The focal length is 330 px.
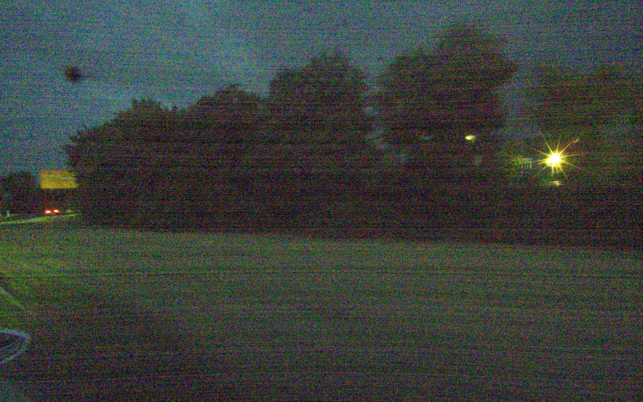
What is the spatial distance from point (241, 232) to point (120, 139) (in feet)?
59.1

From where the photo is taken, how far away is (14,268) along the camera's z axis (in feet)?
27.4

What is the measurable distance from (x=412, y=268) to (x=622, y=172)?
11.0 meters

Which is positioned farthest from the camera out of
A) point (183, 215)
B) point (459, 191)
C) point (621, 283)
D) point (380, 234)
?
point (183, 215)

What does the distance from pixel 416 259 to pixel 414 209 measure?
8.48 m

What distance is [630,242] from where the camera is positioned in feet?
44.6

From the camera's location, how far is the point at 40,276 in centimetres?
745

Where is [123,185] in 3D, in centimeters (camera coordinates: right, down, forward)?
(-1739, -179, 2880)

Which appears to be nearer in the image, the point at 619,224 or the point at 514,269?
the point at 514,269

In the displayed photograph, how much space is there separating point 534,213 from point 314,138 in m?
12.6

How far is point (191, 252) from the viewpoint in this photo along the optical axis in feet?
37.6

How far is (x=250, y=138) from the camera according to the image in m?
24.2

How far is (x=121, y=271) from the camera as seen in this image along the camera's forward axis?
8082 millimetres

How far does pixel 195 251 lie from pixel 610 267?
12180 millimetres

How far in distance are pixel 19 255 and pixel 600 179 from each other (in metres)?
22.1

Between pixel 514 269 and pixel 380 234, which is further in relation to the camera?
pixel 380 234

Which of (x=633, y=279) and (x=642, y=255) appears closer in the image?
(x=633, y=279)

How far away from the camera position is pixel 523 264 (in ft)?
29.0

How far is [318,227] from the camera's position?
68.2 ft

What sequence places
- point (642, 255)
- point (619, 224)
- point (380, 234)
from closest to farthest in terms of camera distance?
point (642, 255) < point (619, 224) < point (380, 234)

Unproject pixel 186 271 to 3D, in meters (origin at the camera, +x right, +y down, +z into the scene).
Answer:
(-3.12, 1.43, 7.58)

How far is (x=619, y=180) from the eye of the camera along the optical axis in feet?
44.0

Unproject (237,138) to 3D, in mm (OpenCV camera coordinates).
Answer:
(-6791, -5280, 26373)
